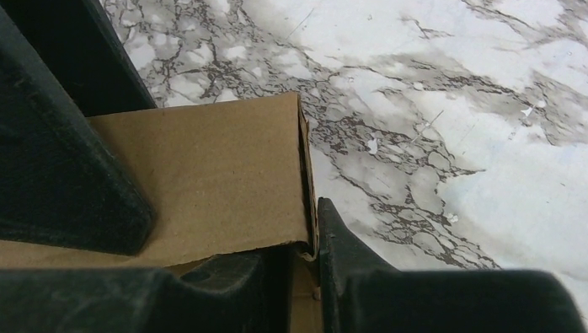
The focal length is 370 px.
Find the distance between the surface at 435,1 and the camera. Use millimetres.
About 229 mm.

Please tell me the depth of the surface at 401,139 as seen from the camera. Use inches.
7.7 in, roughly.

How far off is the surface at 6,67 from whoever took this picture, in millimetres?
The surface at 6,67 sits about 69 mm away.

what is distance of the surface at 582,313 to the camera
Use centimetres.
The depth is 14.9 cm.

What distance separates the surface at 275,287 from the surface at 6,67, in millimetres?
Best guess: 70 mm.

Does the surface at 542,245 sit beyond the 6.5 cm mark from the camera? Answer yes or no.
yes

